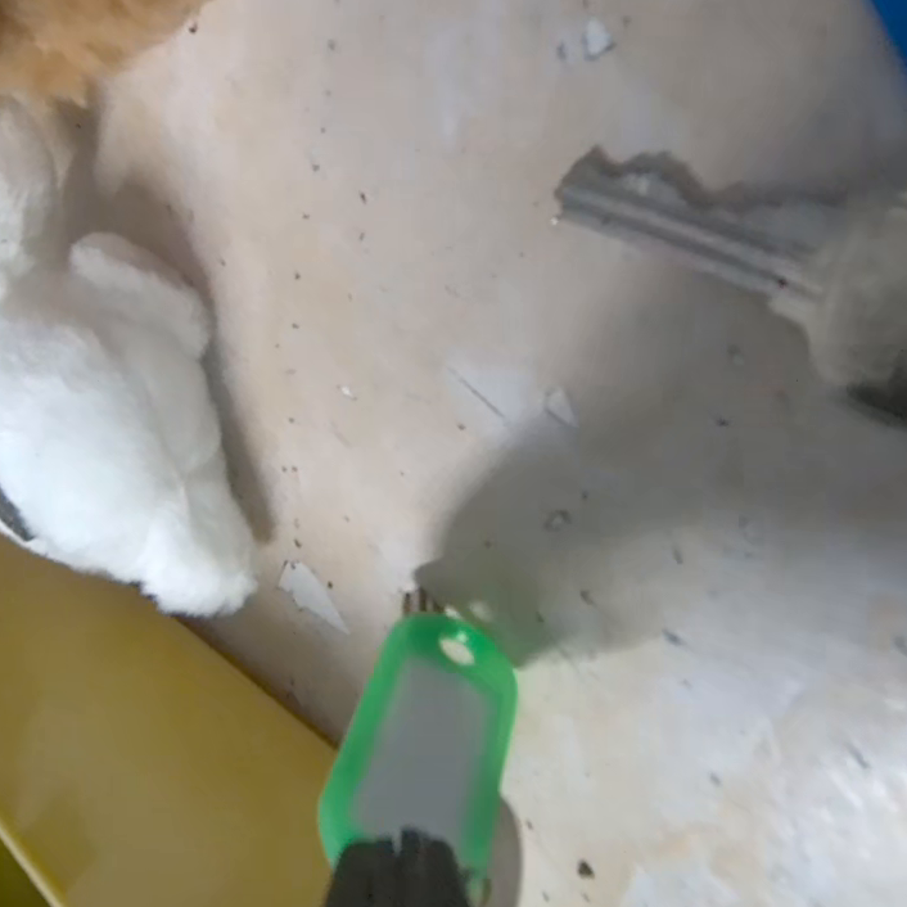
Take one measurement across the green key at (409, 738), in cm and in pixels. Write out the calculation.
True size: about 2.1 cm
Opposite edges: (352, 722), (503, 766)
Apparent size = sqrt((503 - 352)^2 + (766 - 722)^2) = 157 px
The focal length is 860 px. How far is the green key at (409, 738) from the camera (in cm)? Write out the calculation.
Depth = focal length * true size / apparent size = 860 * 2.1 / 157 = 11.5 cm
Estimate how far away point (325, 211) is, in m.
0.138
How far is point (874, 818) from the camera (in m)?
0.101
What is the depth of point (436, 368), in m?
0.131
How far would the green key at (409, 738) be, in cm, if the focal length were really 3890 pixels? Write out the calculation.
Depth = focal length * true size / apparent size = 3890 * 2.1 / 157 = 52.0 cm
